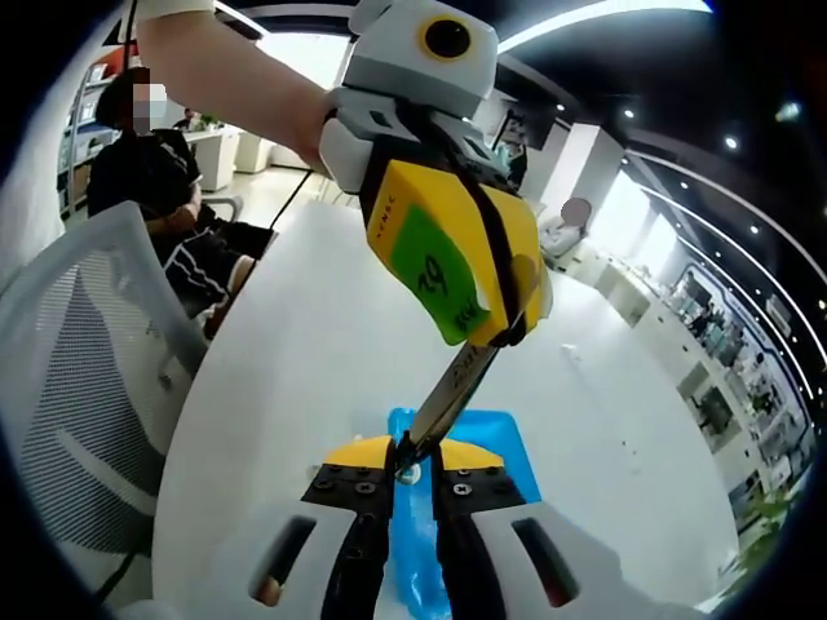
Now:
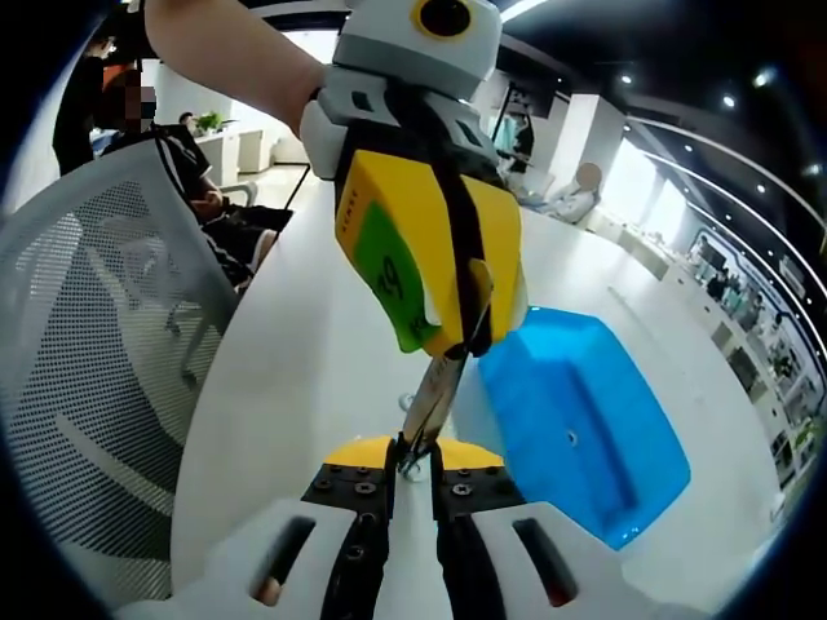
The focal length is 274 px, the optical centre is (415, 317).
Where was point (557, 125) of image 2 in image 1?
[553, 155]
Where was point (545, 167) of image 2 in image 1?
[537, 196]
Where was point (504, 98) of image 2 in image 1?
[501, 126]
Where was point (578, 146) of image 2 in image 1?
[572, 177]
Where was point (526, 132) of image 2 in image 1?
[520, 160]
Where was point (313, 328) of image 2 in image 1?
[253, 398]
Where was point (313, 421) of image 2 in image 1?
[246, 476]
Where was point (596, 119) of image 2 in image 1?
[594, 151]
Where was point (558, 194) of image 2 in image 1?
[545, 225]
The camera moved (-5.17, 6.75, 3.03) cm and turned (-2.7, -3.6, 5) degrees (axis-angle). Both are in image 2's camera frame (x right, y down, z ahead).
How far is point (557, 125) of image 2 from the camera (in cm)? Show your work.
Match in image 1: (553, 155)
Lens distortion: too large to triangulate
Estimated depth ≈ 306.5 cm
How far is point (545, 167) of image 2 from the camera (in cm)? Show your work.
Match in image 1: (537, 196)
Lens distortion: too large to triangulate
Estimated depth ≈ 349.6 cm
